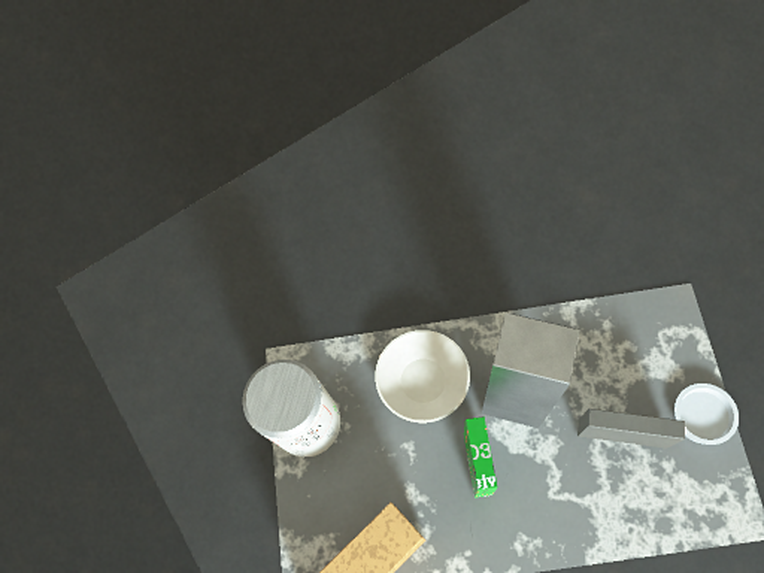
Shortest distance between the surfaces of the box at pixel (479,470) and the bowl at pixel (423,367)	1.9 cm
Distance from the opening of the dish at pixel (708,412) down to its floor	0.8 cm
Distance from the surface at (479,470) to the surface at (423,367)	14.1 cm
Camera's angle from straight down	22°
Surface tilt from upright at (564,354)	90°
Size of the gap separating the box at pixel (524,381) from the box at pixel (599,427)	3.5 cm
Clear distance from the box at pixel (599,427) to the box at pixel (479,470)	8.9 cm
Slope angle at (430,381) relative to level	0°
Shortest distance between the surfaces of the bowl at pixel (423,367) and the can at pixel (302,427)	4.2 cm
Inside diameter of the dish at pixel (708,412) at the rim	4.8 cm
